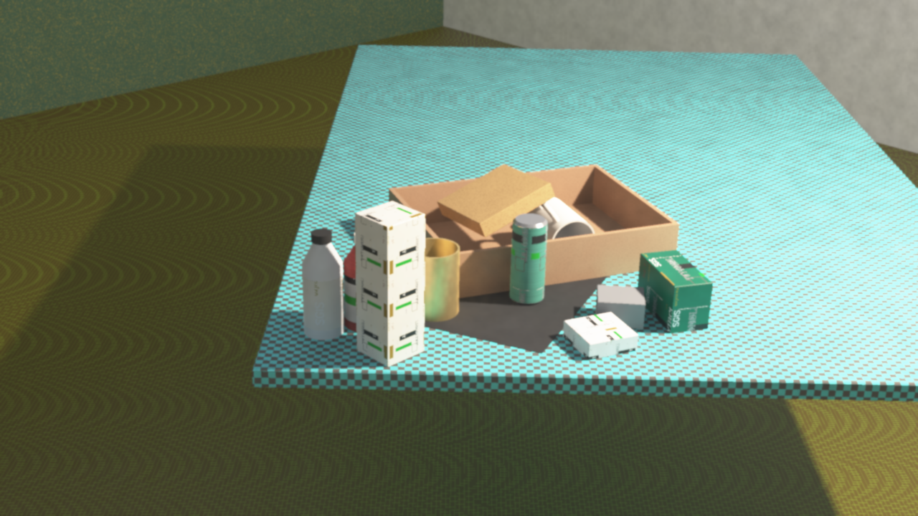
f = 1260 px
Give the depth of the box @ <390, 282> relative to the camera. Give it in centimeters. Reply in plain English.
=> The distance between the lens and the box @ <390, 282> is 170 cm.
How far off is the bottle @ <323, 288> from whoever took this picture? Give it in centimeters. Reply in plain English.
=> The range from the camera to the bottle @ <323, 288> is 178 cm.
How distant is the bottle @ <323, 288> from the box @ <390, 282>? Give it in centimeters. Reply in plain English.
=> The bottle @ <323, 288> lies at a distance from the box @ <390, 282> of about 13 cm.
What's the depth to point <643, 261>? Give it in centimeters. Reply in plain English.
=> In this image, the depth of point <643, 261> is roughly 192 cm.
